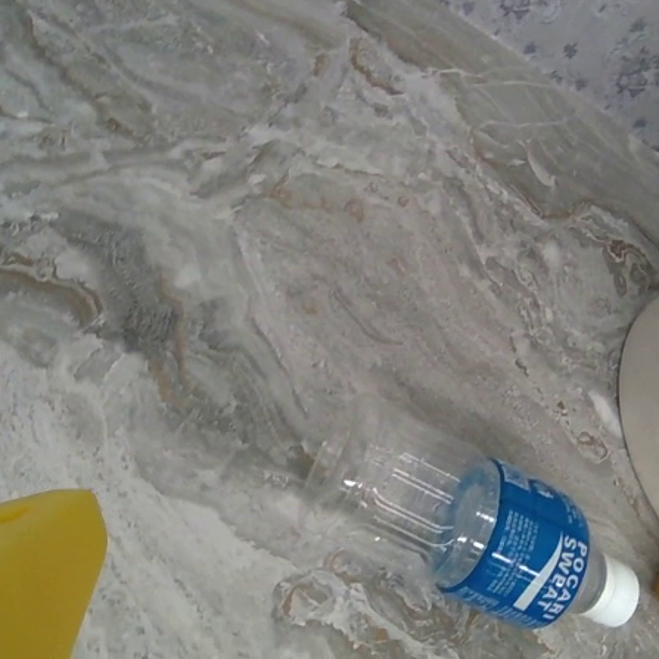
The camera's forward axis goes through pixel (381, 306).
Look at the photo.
Estimate the offset from the camera to the blue-labelled bottle in inches, expressed along x right, y down, z forward.
(2.0, 3.8, 9.3)
Tell me the x, y, z offset in inches from the gripper's fingertips to the blue label, along camera axes x right, y down, z forward.
(2.3, 3.0, 5.6)
